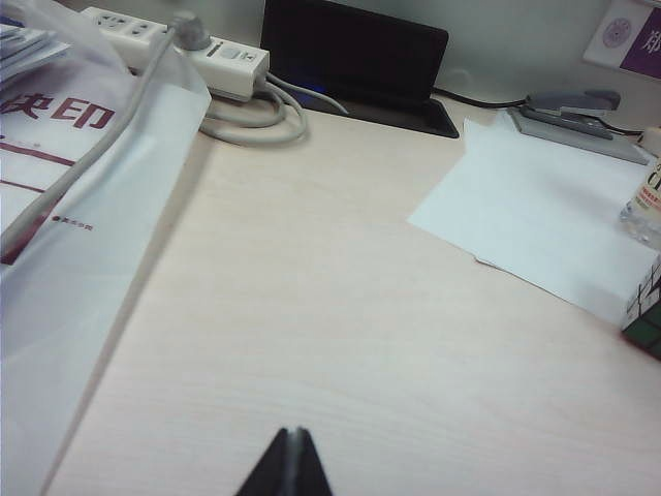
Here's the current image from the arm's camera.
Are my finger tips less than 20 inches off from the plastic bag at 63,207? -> Yes.
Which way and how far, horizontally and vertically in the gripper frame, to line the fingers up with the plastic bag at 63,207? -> Left 6.0 inches, then down 1.2 inches.
